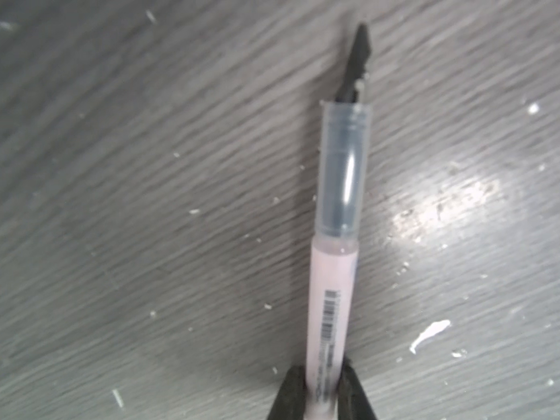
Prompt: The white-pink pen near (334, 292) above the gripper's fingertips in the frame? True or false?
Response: true

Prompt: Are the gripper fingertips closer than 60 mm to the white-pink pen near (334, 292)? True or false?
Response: true

